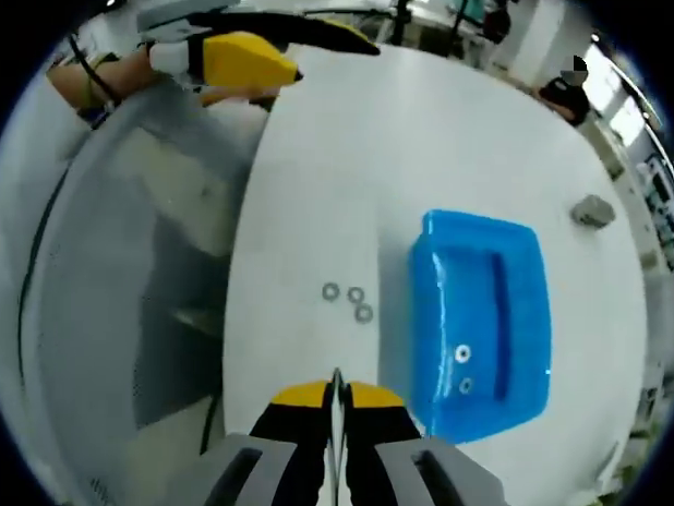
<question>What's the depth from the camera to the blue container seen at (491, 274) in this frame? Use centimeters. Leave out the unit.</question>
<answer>19.3</answer>
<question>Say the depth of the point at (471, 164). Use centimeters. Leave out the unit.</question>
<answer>25.2</answer>
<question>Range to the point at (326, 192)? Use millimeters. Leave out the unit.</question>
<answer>223</answer>
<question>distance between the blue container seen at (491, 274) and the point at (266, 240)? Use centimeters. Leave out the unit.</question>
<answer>22.0</answer>
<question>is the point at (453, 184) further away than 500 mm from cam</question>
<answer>No.</answer>
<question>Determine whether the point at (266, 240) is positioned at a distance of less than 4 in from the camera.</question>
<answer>No.</answer>
